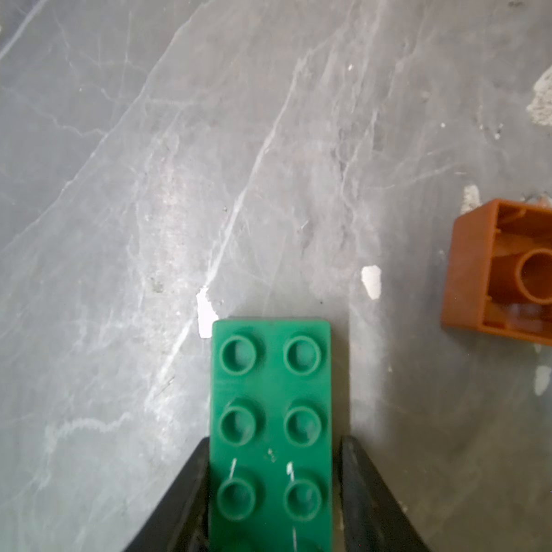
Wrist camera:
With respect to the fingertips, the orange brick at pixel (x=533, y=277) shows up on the right side of the frame.
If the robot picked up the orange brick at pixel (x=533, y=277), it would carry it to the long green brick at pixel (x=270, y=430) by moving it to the left in the frame.
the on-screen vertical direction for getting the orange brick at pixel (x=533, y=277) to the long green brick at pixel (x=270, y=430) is down
